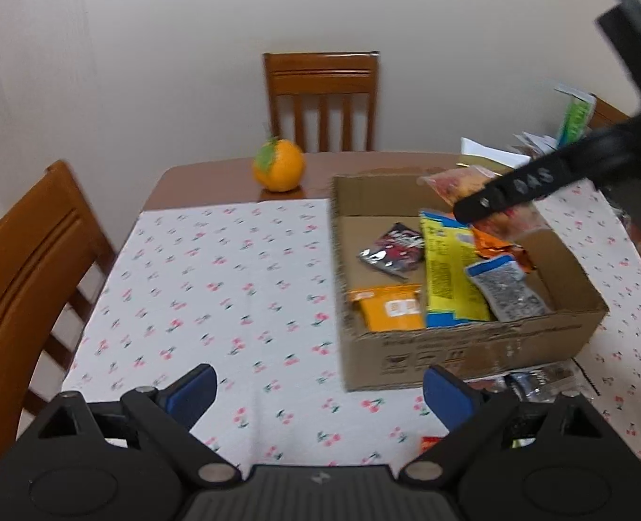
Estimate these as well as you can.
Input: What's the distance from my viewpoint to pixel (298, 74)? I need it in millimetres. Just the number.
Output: 1057
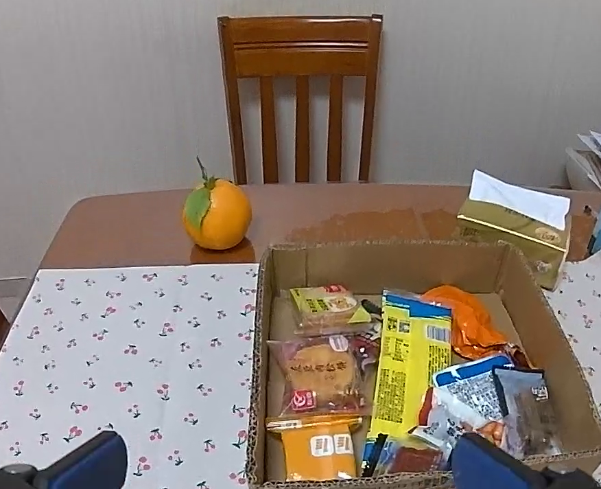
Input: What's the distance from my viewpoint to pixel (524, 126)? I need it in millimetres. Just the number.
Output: 1350
